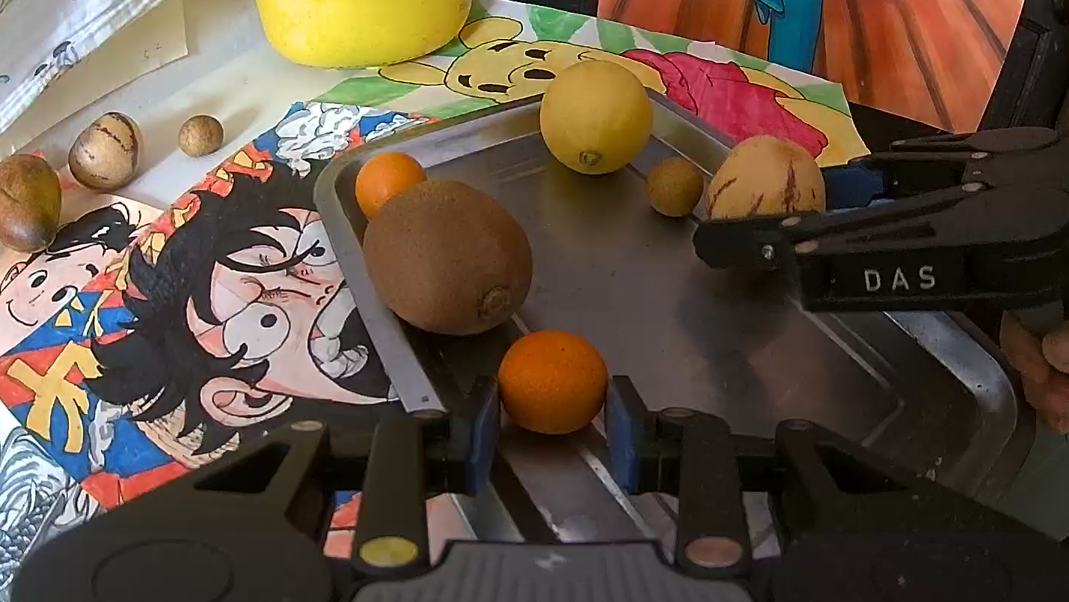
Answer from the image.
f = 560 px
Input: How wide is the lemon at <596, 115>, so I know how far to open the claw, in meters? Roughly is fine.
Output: 0.06 m
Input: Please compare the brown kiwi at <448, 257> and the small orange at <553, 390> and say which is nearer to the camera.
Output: the small orange
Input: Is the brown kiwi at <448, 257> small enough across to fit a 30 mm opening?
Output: no
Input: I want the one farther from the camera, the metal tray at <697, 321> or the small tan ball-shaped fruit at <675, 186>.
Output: the small tan ball-shaped fruit
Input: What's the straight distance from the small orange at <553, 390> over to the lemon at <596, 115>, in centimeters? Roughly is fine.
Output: 15 cm
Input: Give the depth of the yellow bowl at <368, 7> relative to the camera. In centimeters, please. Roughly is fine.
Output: 33 cm
